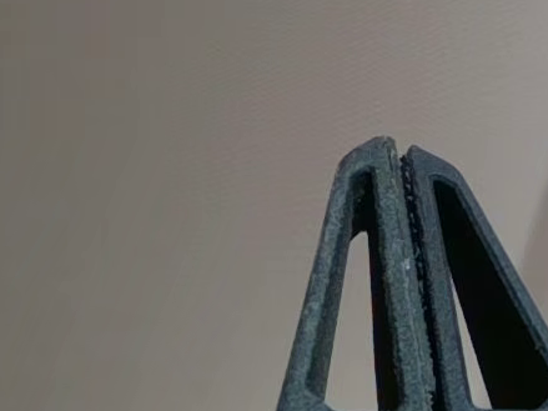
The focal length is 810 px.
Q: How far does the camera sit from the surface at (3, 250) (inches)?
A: 20.8 inches
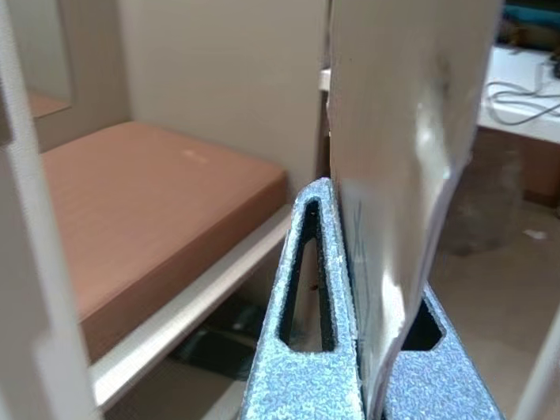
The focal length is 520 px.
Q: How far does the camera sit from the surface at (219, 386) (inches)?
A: 44.1 inches
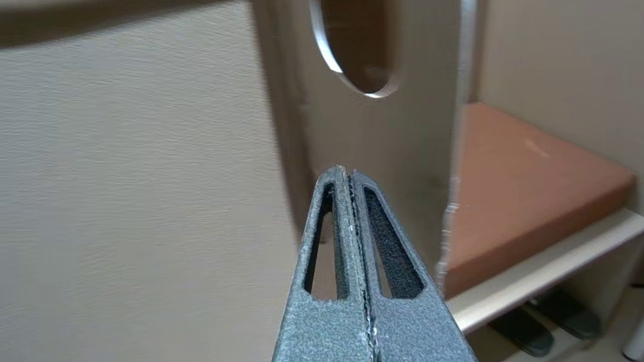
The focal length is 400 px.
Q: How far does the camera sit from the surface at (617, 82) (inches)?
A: 30.2 inches
